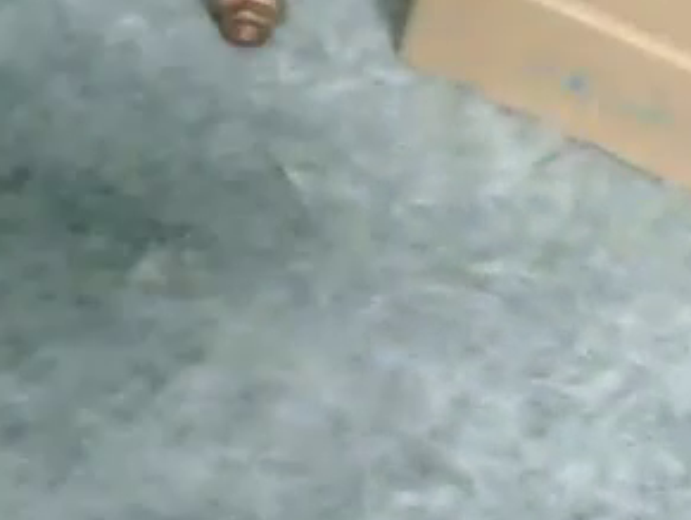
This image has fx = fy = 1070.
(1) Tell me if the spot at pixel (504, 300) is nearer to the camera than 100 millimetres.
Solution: No.
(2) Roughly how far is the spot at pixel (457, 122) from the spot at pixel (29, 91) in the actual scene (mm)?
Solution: Somewhere around 112 millimetres.
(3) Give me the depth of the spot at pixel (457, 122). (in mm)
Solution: Around 298 millimetres.
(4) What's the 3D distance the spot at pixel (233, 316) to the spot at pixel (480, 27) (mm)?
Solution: Approximately 95 millimetres.
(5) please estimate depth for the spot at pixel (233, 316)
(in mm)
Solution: The spot at pixel (233, 316) sits about 272 millimetres away.
